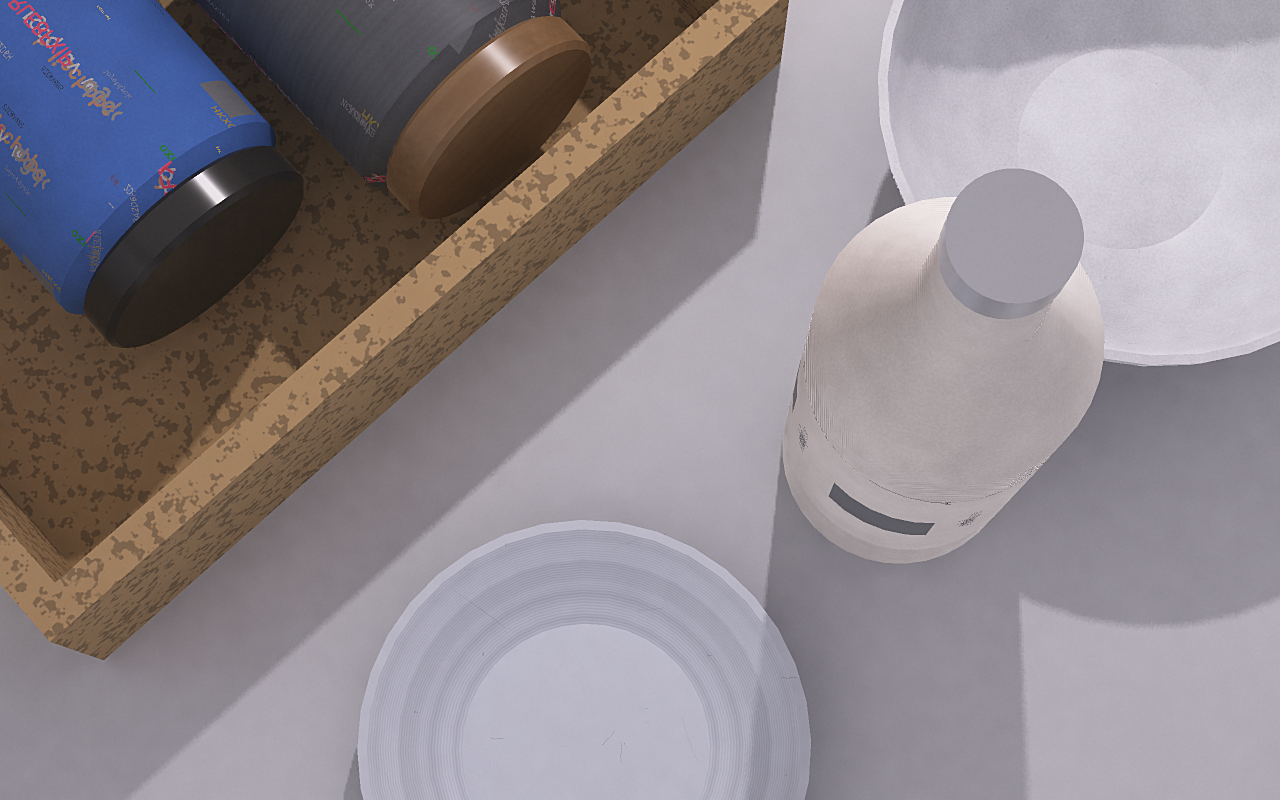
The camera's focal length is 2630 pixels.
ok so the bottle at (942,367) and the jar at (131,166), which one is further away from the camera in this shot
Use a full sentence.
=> In this photo, of the bottle at (942,367) and the jar at (131,166), the more distant one is the jar.
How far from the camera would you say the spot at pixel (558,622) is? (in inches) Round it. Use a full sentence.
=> The camera sees the spot at pixel (558,622) at a depth of 33 inches.
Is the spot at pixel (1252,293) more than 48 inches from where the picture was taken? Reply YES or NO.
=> NO.
